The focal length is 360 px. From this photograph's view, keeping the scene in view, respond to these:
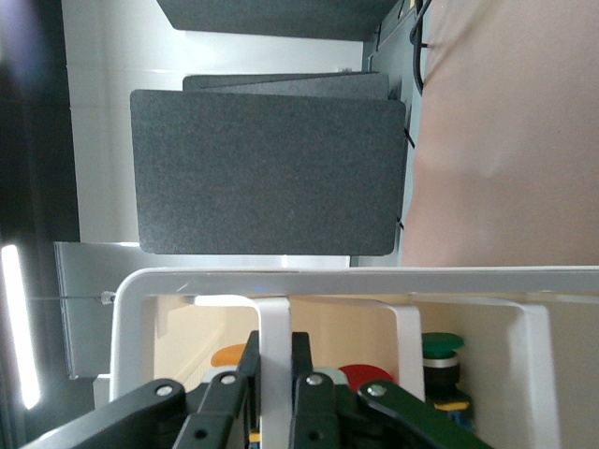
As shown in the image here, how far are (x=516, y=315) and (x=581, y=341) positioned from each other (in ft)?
0.218

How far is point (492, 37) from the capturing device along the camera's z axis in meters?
0.383

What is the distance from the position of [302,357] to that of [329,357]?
8.8cm

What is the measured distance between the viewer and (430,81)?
1.778ft

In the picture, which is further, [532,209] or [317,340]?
[532,209]

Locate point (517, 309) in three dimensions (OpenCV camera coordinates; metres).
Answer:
(0.114, 0.043, 0.192)

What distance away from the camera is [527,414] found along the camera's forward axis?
18.7 cm

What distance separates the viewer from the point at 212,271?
0.562 ft

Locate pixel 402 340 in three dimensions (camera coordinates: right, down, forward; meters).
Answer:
(0.050, 0.056, 0.181)

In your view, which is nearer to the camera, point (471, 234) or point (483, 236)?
point (483, 236)

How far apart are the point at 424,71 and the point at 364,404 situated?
1.889ft

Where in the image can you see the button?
[365, 375]

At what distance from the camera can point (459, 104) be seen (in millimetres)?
454

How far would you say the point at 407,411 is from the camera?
3.99 inches

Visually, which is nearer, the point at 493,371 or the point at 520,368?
the point at 520,368

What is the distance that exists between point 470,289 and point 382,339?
0.056 m

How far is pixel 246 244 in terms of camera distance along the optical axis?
267.2 cm

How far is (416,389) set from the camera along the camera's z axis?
0.176 meters
